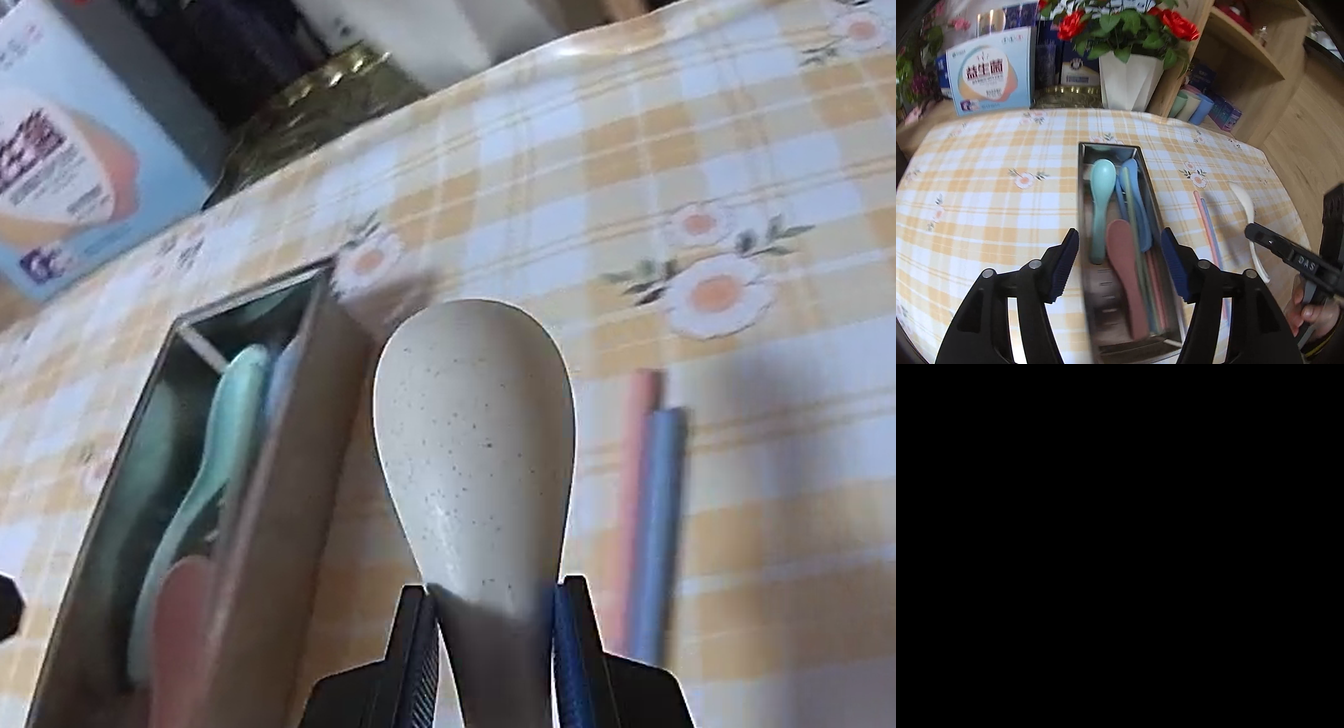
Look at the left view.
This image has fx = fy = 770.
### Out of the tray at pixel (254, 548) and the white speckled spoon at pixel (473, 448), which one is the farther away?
The tray.

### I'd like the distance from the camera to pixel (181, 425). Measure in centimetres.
It's 32.2 cm away.

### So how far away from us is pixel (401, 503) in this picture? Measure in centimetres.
It's 14.3 cm away.

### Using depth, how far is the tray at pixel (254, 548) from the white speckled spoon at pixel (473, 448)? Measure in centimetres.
Around 11.2 cm, point to point.

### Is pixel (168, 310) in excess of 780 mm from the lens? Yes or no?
No

